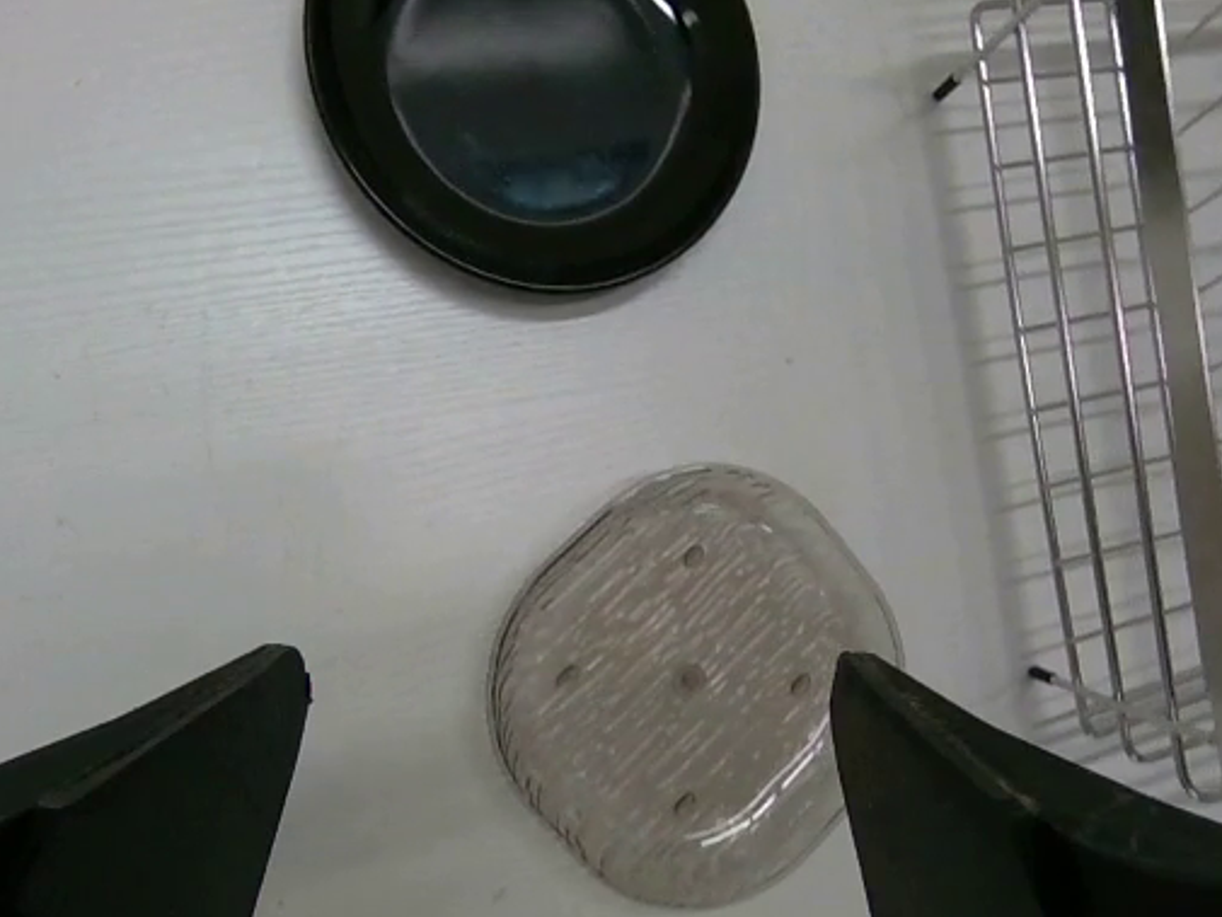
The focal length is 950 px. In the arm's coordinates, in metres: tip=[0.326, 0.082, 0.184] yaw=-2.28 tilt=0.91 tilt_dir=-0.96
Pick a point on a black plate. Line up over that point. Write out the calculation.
Black plate: at (533, 110)
Spot straight below the gripper: (427, 607)
Offset right in the image ≈ 0.034 m
Offset up in the image ≈ 0.166 m
Image right, in the arm's axes = (cos(yaw), sin(yaw)) = (cos(-2.28), sin(-2.28)) = (-0.651, -0.759)
Image up, in the arm's axes = (-sin(yaw), cos(yaw)) = (0.759, -0.651)
Move = offset right × image right + offset up × image up = 0.034 × (-0.651, -0.759) + 0.166 × (0.759, -0.651) = (0.104, -0.134) m
Target = tip + move = (0.326, 0.082) + (0.104, -0.134) = (0.430, -0.052) m
Length of the move = √(0.104² + (-0.134)²) = 0.170 m
Already lined up (within 0.02 m)? 0.170 ≥ 0.02, so no
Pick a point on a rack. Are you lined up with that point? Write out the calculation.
Rack: at (1186, 388)
Spot straight below the gripper: (427, 607)
Offset right in the image ≈ 0.204 m
Offset up in the image ≈ 0.066 m
Image right, in the arm's axes = (cos(yaw), sin(yaw)) = (cos(-2.28), sin(-2.28)) = (-0.651, -0.759)
Image up, in the arm's axes = (-sin(yaw), cos(yaw)) = (0.759, -0.651)
Move = offset right × image right + offset up × image up = 0.204 × (-0.651, -0.759) + 0.066 × (0.759, -0.651) = (-0.083, -0.198) m
Target = tip + move = (0.326, 0.082) + (-0.083, -0.198) = (0.243, -0.116) m
Length of the move = √((-0.083)² + (-0.198)²) = 0.215 m
Lined up (within 0.02 m)? 0.215 ≥ 0.02, so no
